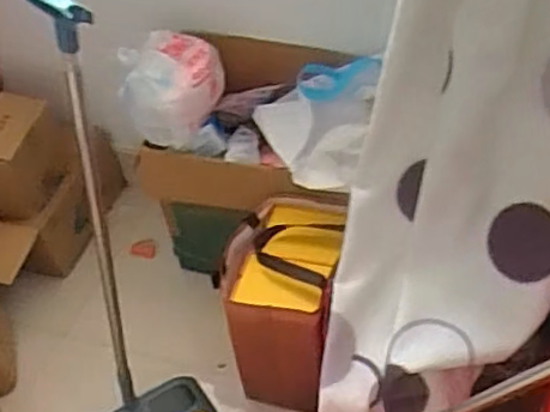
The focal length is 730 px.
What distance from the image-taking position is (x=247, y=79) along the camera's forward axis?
1.39 metres

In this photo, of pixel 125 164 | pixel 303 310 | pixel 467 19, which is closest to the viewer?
pixel 467 19

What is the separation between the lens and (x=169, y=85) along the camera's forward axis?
3.864 ft

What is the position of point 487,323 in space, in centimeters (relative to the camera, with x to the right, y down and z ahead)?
(27.8, 15.5, 94.1)

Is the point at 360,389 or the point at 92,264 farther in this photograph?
the point at 92,264

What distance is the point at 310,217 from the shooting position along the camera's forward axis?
1.20 m

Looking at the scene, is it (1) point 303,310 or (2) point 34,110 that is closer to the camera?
(1) point 303,310

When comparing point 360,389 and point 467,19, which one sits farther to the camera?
point 360,389

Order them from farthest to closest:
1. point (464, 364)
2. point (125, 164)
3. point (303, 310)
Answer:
point (125, 164), point (303, 310), point (464, 364)

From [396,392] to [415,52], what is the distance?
1.441ft

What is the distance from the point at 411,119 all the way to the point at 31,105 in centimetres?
79.1

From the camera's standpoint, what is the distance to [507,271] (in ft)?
3.09

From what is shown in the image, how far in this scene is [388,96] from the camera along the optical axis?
91.2 centimetres

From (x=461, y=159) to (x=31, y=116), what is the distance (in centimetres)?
81.5

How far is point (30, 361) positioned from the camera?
1.43 metres

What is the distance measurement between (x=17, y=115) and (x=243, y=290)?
0.57m

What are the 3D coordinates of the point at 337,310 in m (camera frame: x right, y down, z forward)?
(0.086, 0.143, 0.996)

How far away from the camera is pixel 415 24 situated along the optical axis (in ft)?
2.73

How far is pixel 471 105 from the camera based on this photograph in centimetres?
88.7

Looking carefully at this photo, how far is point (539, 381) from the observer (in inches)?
31.79

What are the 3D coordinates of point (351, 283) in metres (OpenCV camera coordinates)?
(0.106, 0.106, 1.000)

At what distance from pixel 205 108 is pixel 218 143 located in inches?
2.98

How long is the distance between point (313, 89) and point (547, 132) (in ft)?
1.54
